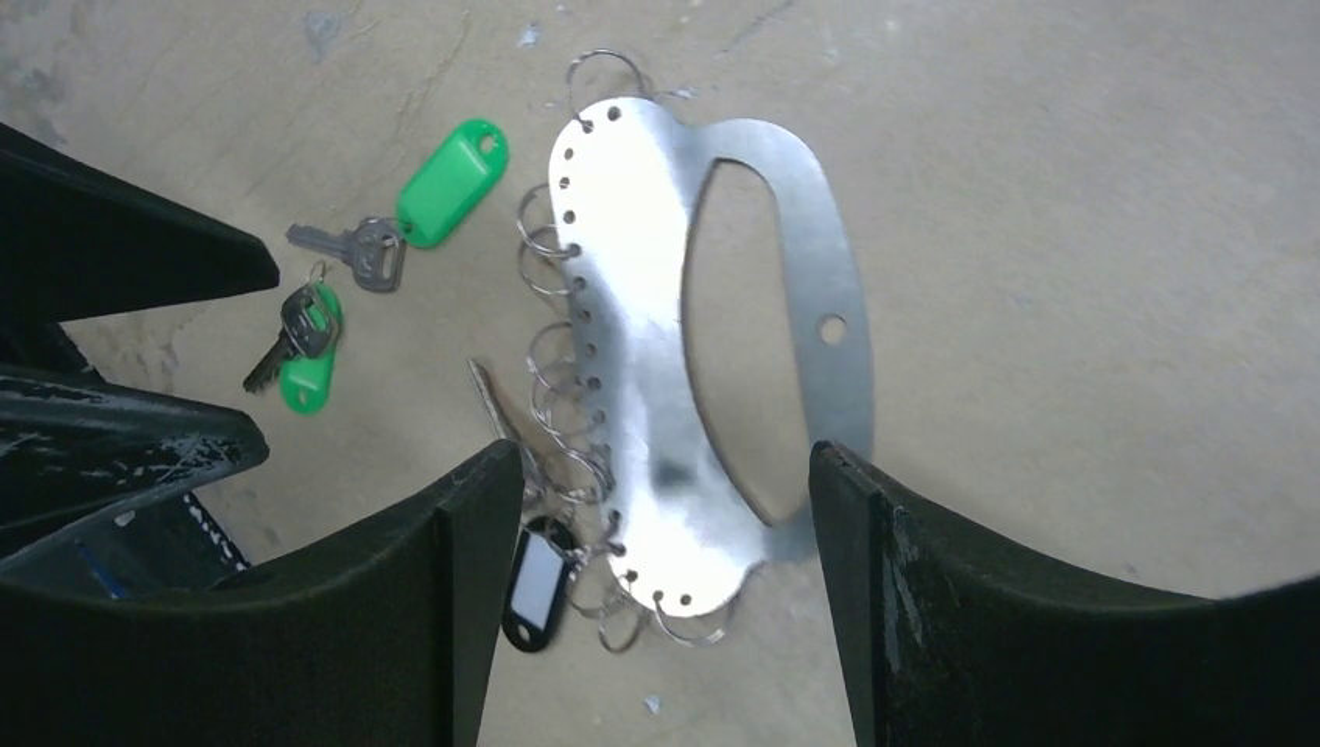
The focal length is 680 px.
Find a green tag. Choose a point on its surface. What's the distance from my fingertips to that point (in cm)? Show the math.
Where the fingertips would meet: pixel (665, 453), depth ≈ 15.0 cm
Green tag: pixel (459, 171), depth ≈ 21.5 cm
Ahead = object depth - fingertip depth = 21.5 - 15.0 = 6.5 cm
Right of the fingertips ≈ -6.6 cm
Down from the fingertips ≈ -8.3 cm
Distance = sqrt(ahead^2 + right^2 + down^2) = sqrt(6.5^2 + (-6.6)^2 + (-8.3)^2) = 12.4 cm
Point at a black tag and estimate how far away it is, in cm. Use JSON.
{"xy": [537, 584], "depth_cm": 21.8}
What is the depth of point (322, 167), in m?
0.24
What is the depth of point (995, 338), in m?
0.17
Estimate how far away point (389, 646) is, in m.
0.08
